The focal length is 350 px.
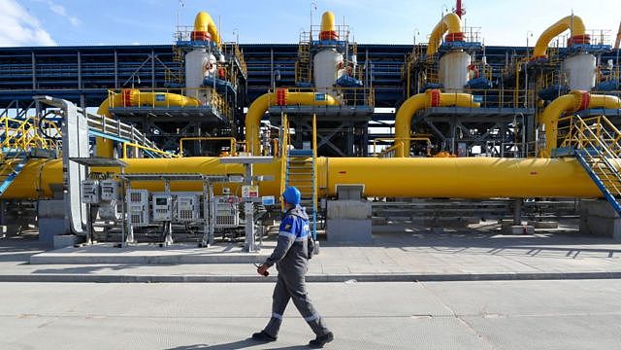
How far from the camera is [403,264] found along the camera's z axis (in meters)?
7.21

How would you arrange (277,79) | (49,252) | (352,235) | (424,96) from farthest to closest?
(277,79)
(424,96)
(352,235)
(49,252)

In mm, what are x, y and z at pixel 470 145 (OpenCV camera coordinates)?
(9514, -1764, 20828)

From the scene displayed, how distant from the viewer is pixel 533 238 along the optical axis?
10406mm

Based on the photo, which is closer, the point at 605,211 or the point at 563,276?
the point at 563,276

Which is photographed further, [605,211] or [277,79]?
[277,79]

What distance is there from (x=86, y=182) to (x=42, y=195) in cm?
344

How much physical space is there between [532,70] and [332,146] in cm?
1515

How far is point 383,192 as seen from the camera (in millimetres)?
10531

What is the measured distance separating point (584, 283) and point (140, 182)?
1102 cm

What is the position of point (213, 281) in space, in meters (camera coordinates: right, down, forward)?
(-1.78, 1.96, 6.46)

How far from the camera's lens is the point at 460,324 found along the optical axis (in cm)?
452

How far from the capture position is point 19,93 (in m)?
28.2

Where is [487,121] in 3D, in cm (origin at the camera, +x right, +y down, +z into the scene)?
(1007, -306, 1988)

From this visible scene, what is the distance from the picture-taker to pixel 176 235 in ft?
30.7

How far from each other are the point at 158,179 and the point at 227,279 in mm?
3514

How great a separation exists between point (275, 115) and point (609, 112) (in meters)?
17.6

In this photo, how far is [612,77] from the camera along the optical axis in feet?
77.1

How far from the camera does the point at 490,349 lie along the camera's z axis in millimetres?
3844

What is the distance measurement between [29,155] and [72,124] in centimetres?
320

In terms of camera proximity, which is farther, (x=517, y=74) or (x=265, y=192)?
(x=517, y=74)

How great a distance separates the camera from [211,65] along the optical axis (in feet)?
68.2

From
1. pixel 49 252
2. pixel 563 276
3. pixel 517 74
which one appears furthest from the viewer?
pixel 517 74
